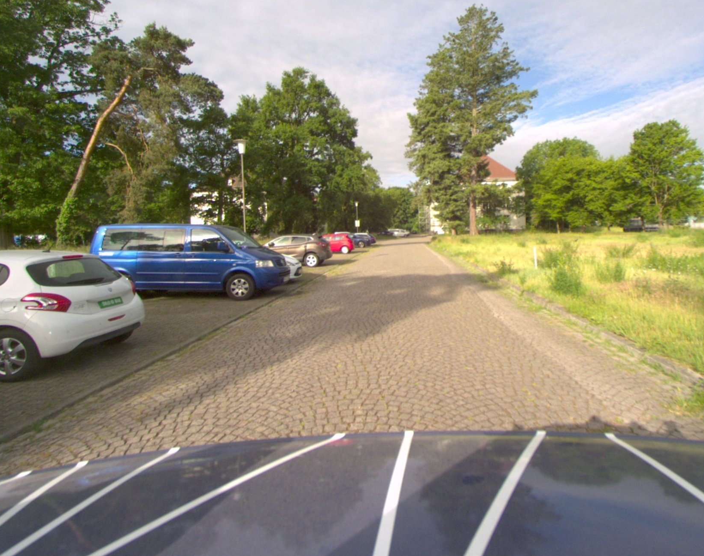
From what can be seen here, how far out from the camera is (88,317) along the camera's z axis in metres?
5.74

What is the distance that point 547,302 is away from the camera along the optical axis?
7484 millimetres

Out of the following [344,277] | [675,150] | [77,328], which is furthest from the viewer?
[675,150]

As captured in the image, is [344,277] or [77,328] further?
[344,277]

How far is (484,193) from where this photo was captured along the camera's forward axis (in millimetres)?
43692

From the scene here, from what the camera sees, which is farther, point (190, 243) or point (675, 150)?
point (675, 150)

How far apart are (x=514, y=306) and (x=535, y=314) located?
92 cm

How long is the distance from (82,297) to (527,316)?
7101 mm

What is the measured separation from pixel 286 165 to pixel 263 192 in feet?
33.0

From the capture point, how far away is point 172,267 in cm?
1080

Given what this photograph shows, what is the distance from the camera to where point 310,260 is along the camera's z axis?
1915 centimetres

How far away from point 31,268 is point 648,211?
144 feet

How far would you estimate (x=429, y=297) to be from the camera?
950 centimetres

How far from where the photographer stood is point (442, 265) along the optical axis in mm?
17627

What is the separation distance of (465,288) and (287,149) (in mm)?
67372

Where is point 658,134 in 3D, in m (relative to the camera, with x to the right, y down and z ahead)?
(29.72, -13.77, 32.58)

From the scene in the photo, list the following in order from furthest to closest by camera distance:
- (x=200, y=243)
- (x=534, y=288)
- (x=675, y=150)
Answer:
(x=675, y=150)
(x=200, y=243)
(x=534, y=288)

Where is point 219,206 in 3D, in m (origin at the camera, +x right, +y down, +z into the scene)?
(-14.34, -8.19, 46.08)

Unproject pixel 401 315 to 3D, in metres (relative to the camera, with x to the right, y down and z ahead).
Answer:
(1.05, 0.73, 7.86)

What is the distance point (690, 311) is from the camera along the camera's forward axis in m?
5.65

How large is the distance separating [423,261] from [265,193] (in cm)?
3678

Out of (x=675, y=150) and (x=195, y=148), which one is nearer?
(x=675, y=150)

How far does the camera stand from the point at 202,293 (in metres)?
10.4
